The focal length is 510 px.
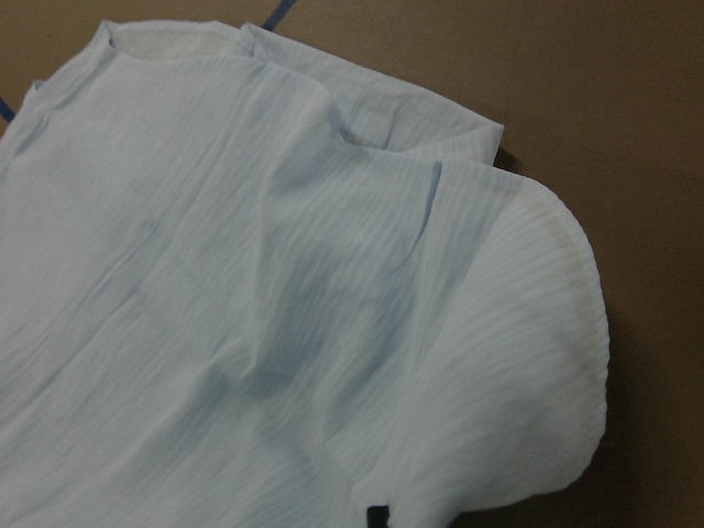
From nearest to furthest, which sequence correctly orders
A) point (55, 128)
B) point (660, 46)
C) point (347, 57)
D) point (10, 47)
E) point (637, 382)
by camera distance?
point (637, 382) < point (660, 46) < point (347, 57) < point (55, 128) < point (10, 47)

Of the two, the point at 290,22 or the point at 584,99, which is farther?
the point at 290,22

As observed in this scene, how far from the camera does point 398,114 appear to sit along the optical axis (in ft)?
1.095

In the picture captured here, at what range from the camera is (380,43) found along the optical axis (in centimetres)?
35.2

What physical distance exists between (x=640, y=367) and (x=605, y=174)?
107mm

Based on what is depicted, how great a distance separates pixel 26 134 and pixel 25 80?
6.2 cm

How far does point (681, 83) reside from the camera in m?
0.282

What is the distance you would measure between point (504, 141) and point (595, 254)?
0.283ft

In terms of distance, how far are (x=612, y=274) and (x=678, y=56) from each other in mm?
130

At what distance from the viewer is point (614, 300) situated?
0.272 metres

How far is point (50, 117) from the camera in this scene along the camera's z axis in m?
0.450

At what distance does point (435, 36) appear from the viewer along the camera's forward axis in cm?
34.0

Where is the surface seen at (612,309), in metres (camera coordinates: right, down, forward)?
(0.138, 0.025, 0.272)

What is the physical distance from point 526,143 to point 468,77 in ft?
0.197

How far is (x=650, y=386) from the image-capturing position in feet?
0.851

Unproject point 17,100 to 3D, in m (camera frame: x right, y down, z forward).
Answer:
(-0.316, -0.152, 0.475)

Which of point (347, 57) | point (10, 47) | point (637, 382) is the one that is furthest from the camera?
point (10, 47)

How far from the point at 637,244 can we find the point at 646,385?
0.074m

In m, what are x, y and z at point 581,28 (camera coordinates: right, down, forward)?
(0.138, -0.142, 0.307)

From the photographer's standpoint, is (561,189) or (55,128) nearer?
(561,189)

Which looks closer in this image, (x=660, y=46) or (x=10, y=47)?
(x=660, y=46)

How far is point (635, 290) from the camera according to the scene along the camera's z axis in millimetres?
270

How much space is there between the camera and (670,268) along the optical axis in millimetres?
266
